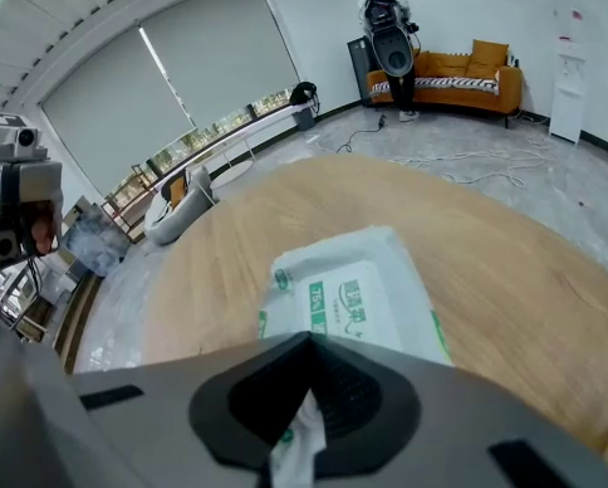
* **point (320, 108) compared to point (467, 170), nearer:** point (467, 170)
* **point (220, 186) compared to point (150, 247), nearer:** point (220, 186)
* **point (483, 232) compared to point (180, 316), nearer:** point (483, 232)
* **depth reading for point (172, 93) (meters):** 1.85
